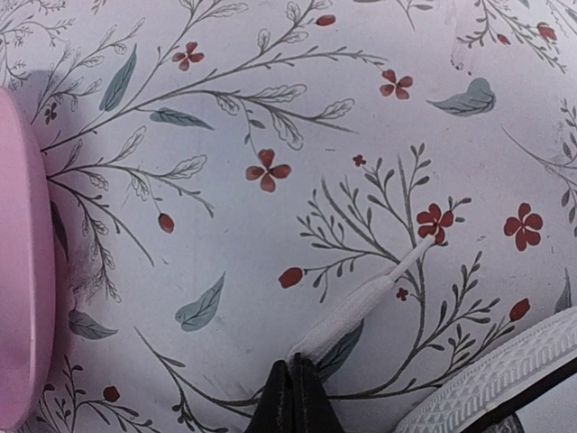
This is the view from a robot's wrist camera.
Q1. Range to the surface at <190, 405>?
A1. Approximately 3.9 inches.

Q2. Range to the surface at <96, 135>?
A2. Approximately 4.6 inches.

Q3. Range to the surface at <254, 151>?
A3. Approximately 4.1 inches.

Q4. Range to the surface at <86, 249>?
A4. Approximately 4.4 inches.

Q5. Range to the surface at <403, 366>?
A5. Approximately 3.5 inches.

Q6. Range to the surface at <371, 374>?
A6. Approximately 3.6 inches.

